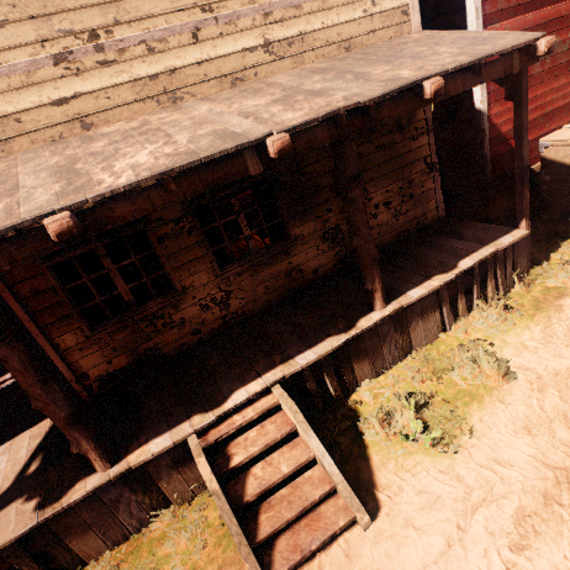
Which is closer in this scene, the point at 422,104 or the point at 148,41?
the point at 422,104

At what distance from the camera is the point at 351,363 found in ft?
18.2

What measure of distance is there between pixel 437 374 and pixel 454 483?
174cm

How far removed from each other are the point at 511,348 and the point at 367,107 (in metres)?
3.89

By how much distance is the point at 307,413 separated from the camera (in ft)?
18.6

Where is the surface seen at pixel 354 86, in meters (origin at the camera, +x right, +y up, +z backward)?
(0.83, 2.24, -4.64)

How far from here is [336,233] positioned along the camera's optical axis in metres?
7.10

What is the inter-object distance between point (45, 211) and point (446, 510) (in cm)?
454

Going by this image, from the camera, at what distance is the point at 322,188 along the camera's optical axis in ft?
22.2

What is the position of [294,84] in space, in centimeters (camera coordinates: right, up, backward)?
(16, 256, -533)

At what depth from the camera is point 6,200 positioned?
12.2 ft

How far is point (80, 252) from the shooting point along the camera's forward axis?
5.54 metres

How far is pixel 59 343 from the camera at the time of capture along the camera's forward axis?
18.9ft

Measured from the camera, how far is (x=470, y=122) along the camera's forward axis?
8.24 m

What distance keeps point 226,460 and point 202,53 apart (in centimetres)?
518

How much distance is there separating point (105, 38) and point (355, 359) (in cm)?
507

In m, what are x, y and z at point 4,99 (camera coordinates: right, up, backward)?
(-3.09, 2.04, -4.92)

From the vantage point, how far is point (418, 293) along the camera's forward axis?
5.71m

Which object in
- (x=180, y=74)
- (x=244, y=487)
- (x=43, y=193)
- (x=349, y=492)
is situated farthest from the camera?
(x=180, y=74)

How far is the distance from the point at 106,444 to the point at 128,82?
4.38m

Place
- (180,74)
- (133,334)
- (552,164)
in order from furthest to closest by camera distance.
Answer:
(552,164) → (133,334) → (180,74)

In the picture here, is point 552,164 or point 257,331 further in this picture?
point 552,164

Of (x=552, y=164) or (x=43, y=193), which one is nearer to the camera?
(x=43, y=193)
